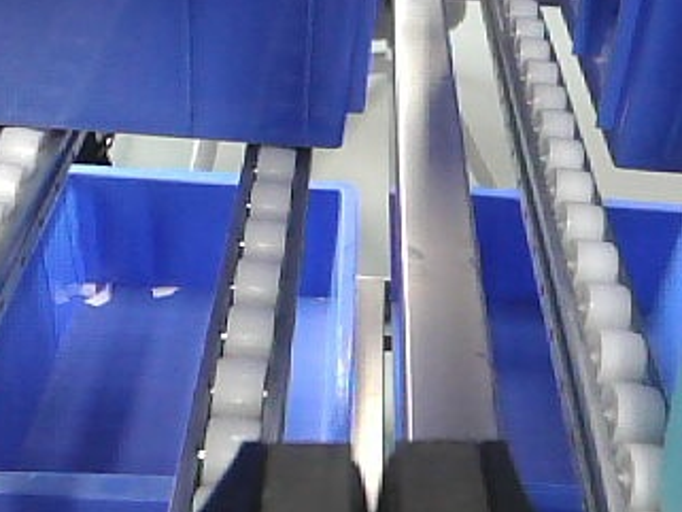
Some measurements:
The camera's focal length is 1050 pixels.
Guess how far the steel divider at column 432, row 173 is from the lens. Report lengths in m.
0.550 m.
How far is the surface at column 408, row 137 from me, looking through this camera, in m?
Close to 0.577 m.
Camera-to-surface at column 634, row 124 range, in m?
The depth is 0.617 m.
Report the depth value at the surface at column 345, row 35. Report lengths in m.
0.567 m or so.
Could you estimate how far the surface at column 179, row 37 is from the camera, in m?
Its depth is about 0.568 m.
